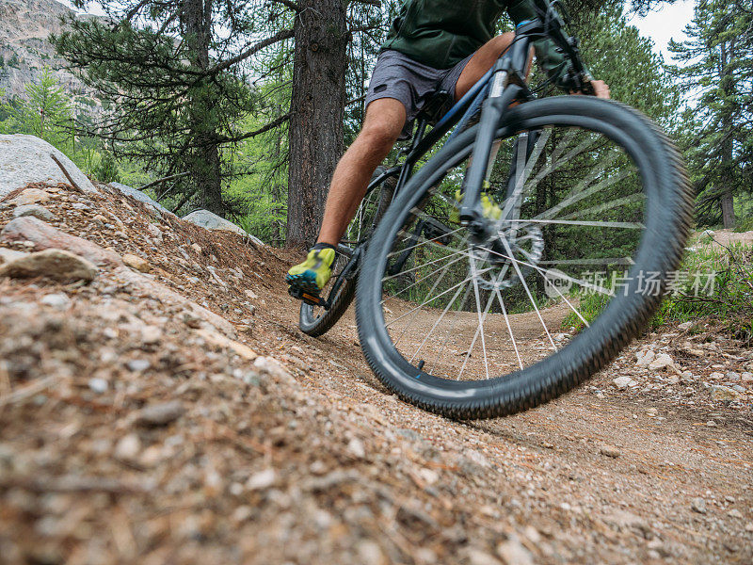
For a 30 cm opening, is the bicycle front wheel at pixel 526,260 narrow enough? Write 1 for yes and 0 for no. 0
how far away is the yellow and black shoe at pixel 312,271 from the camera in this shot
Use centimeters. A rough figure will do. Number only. 124
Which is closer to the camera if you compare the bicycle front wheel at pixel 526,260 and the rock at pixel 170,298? rock
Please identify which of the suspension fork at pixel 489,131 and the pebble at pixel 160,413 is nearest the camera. pebble
